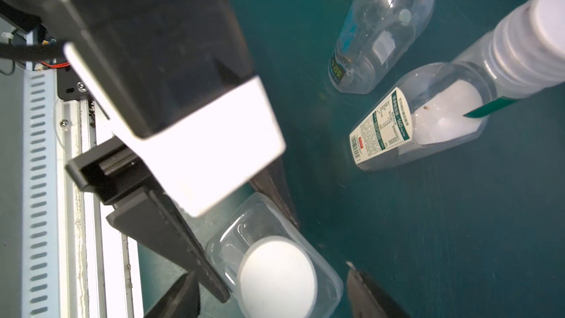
<question>If paint floods the photo upward from the bottom, does the slim labelled bottle at [392, 5] stay clear of it longer than the white bottle cap at [277, 287]?
[A] no
[B] yes</question>
<answer>[B]</answer>
<question>Is it true that the slim labelled bottle at [392, 5] is anywhere but the right half of the image?
[A] no
[B] yes</question>
<answer>[A]</answer>
<question>Going left to right through the image, is the slim labelled bottle at [392, 5] the first of the slim labelled bottle at [392, 5] and the white bottle cap at [277, 287] you would count?
[A] no
[B] yes</question>
<answer>[A]</answer>
<question>If pixel size alone were used to judge real size, would that method underestimate or overestimate the white bottle cap at [277, 287] relative to the slim labelled bottle at [392, 5]?
[A] underestimate
[B] overestimate</question>
<answer>[B]</answer>
<question>Dragging both straight at the camera, does the white bottle cap at [277, 287] reach it before the slim labelled bottle at [392, 5]?
[A] no
[B] yes</question>
<answer>[B]</answer>
